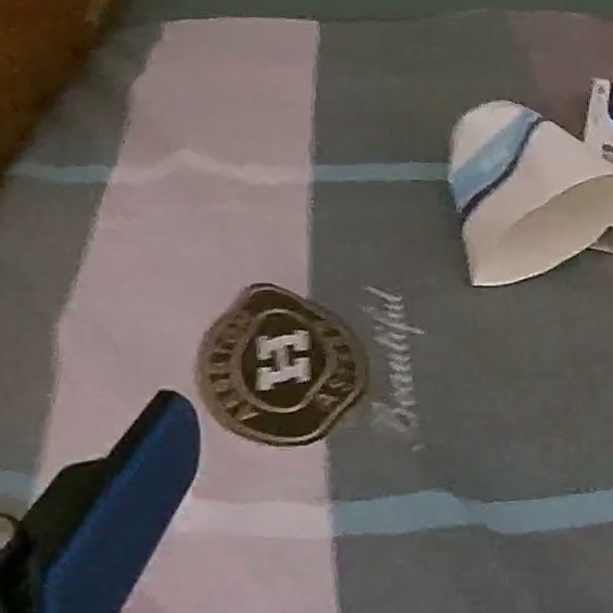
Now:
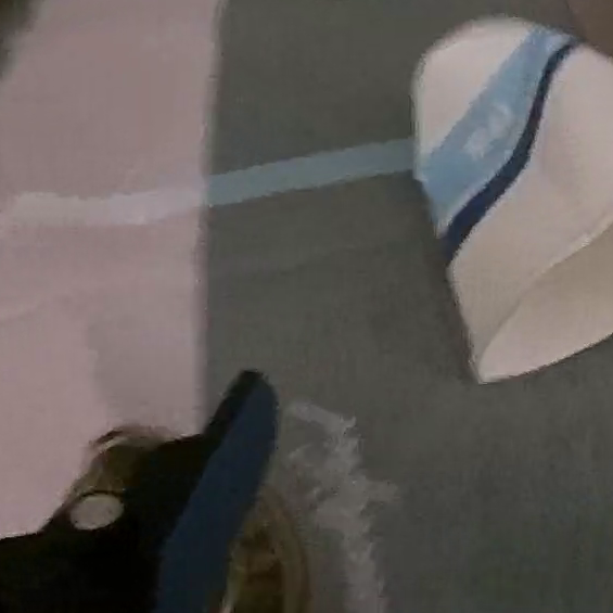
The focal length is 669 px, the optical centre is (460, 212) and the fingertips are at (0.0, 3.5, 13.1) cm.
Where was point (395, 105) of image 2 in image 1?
[438, 143]
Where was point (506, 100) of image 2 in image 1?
[504, 145]
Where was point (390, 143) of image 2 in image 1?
[433, 164]
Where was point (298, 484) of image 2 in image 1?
[369, 323]
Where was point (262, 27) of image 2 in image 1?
[344, 80]
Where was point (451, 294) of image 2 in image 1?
[462, 241]
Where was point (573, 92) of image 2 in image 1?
[539, 142]
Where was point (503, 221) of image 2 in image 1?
[499, 199]
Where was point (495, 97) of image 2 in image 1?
[498, 142]
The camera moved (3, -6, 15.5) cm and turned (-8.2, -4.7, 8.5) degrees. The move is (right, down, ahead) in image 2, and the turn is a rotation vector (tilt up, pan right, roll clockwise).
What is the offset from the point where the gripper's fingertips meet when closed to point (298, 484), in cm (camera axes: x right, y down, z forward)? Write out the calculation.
Same point in image 1: (369, 323)
Lens distortion: too large to triangulate
Estimated depth ≈ 16.0 cm
Right of the camera ≈ -4.2 cm
Down from the camera ≈ 7.1 cm
From the fingertips = (right, down, depth) - fingertips = (-4.2, 7.1, 16.0) - (0.0, 3.5, 13.1) = (-4.2, 3.6, 2.9) cm
Would closing now pinch that exact spot? no
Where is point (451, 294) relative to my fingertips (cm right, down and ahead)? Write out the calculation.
Same point in image 1: (462, 241)
Lens distortion: small
With the camera's turn undone = (462, 241) rotated by (8.2, 4.7, -8.5) degrees = (514, 141)
Disparity in y = 141 - 294 = -153 px
Pixels from centre = 141 - 212 = -71 px
Depth = (focal length · move down - pixels from centre · move ahead) / disparity = (669 · (-6) - (-71) · 15.5) / (-153) = (-4014 - (-1100.5)) / (-153) = -2913.5 / (-153) = 19.0 cm
Right of the camera = (x - centre x) · depth / focal length = (451 - 460) · 19.0 / 669 = -0.3 cm
Down from the camera = (y - centre y) · depth / focal length = (294 - 212) · 19.0 / 669 = 2.3 cm
From the fingertips = (right, down, depth) - fingertips = (-0.3, 2.3, 19.0) - (0.0, 3.5, 13.1) = (-0.3, -1.2, 5.9) cm
Would closing now pinch that exact spot? no
